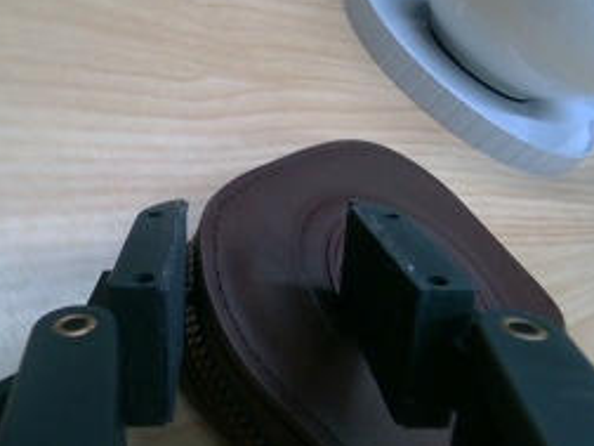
**Question:** is the spot at pixel (x=361, y=178) behind the spot at pixel (x=265, y=248) depth-wise
True or false?
**Answer:** True

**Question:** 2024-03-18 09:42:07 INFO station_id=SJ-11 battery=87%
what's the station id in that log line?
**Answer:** SJ-11

**Question:** The spot at pixel (x=449, y=213) and the spot at pixel (x=194, y=433): which of them is farther from the lens?
**Answer:** The spot at pixel (x=449, y=213)

**Question:** Estimate depth: the pouch near (x=284, y=239). Roughly is fine. Spell it out.
**Answer:** Four inches

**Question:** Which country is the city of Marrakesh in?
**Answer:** Morocco

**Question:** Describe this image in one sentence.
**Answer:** Two dark gripper fingers are positioned around a dark brown zippered case with stitched edges, with part of a white round object on a pale base at the top right.

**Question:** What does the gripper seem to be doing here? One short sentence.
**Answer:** It seems to be picking up or placing a brown zippered case.

**Question:** For this photo, is the spot at pixel (x=540, y=256) or the spot at pixel (x=347, y=359) closer to the camera?
**Answer:** The spot at pixel (x=347, y=359)

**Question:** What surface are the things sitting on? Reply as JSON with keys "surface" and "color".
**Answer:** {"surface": "wood-grain tabletop", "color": "light tan"}

